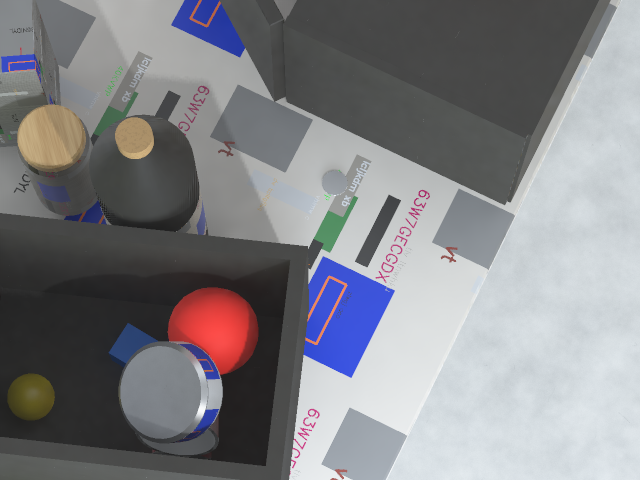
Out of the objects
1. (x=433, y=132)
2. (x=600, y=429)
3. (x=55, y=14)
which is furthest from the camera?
(x=600, y=429)

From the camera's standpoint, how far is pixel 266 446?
6.260 feet

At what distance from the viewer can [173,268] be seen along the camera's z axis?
70.99 inches

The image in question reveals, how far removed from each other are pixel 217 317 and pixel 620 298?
93.7 centimetres

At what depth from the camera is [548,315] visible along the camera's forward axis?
101.21 inches

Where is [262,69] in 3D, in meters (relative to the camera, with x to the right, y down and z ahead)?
(-0.054, -0.161, 1.969)

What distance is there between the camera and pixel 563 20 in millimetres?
1805

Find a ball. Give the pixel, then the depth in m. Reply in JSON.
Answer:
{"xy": [31, 397], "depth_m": 1.877}

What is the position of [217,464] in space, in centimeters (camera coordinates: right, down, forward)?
(-8.3, 18.1, 168.5)

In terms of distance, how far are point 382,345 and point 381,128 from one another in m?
0.20

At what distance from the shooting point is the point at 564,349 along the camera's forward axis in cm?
255.9

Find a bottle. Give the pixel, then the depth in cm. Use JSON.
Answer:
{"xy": [147, 176], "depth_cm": 169.6}

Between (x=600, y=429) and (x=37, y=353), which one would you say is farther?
(x=600, y=429)

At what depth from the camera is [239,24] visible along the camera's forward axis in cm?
197.2

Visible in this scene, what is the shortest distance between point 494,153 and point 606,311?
767 mm

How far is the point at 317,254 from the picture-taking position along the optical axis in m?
1.96

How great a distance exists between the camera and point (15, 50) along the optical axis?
180.0 cm

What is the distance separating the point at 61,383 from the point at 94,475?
19.2cm

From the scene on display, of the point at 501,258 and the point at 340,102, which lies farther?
the point at 501,258
